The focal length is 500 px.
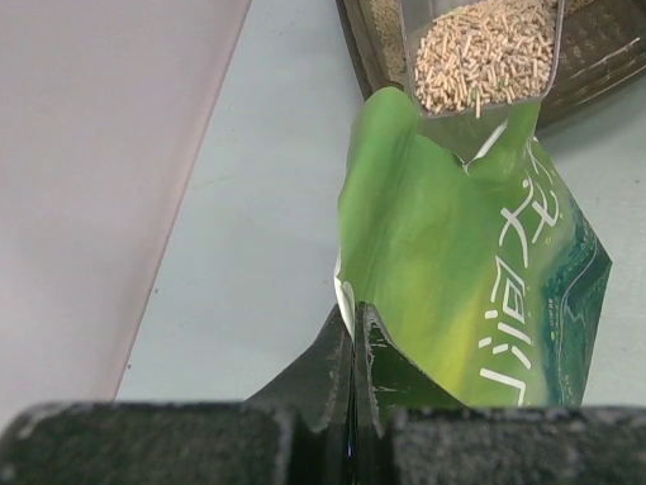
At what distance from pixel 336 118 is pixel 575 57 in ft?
0.853

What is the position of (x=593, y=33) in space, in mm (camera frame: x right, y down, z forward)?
(201, -156, 352)

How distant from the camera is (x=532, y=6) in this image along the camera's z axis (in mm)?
192

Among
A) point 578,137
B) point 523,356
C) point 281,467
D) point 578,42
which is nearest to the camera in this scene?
point 281,467

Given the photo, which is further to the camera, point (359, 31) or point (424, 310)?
point (359, 31)

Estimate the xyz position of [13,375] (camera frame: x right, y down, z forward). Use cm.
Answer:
(-30.5, 13.1, 50.8)

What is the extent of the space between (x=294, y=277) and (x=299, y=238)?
0.042m

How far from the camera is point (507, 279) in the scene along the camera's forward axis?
210 millimetres

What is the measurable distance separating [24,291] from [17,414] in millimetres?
125

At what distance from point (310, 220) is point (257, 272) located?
0.267ft

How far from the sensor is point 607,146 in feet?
1.289

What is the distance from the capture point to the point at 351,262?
0.457ft

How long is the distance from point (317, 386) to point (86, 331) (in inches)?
21.64

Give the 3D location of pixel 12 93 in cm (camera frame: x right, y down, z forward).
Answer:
(-28.5, -13.7, 47.2)

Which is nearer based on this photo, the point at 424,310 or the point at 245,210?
the point at 424,310

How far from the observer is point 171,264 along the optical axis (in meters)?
0.609

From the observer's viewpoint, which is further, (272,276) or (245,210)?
(245,210)

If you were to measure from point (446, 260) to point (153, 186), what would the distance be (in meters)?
0.500

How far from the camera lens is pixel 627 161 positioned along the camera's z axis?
381 millimetres

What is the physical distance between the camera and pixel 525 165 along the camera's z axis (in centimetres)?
21.9

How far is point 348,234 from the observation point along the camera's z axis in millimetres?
141

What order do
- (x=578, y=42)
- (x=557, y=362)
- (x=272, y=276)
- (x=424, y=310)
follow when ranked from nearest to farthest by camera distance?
(x=424, y=310)
(x=557, y=362)
(x=578, y=42)
(x=272, y=276)

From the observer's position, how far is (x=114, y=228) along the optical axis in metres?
0.574
